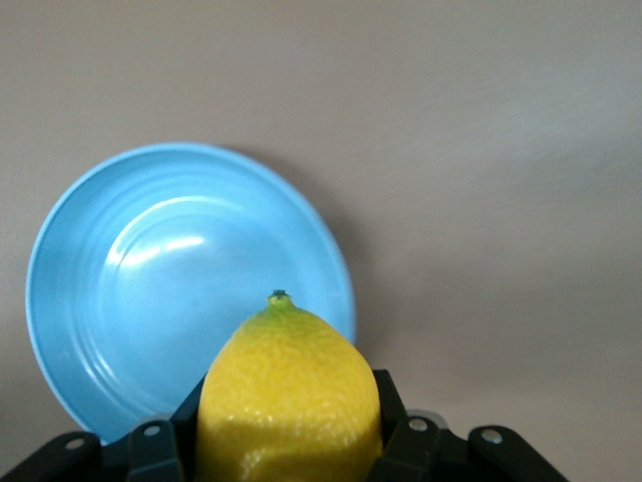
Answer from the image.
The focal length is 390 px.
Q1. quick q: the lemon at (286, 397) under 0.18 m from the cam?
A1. Yes

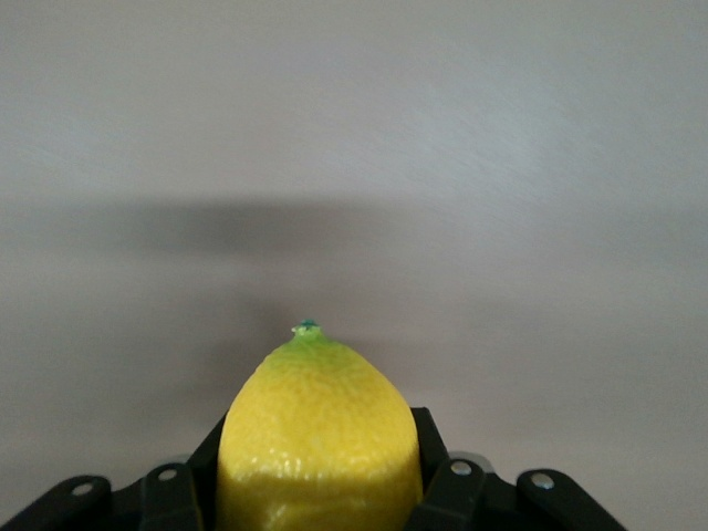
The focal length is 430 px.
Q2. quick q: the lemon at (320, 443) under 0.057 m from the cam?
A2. No

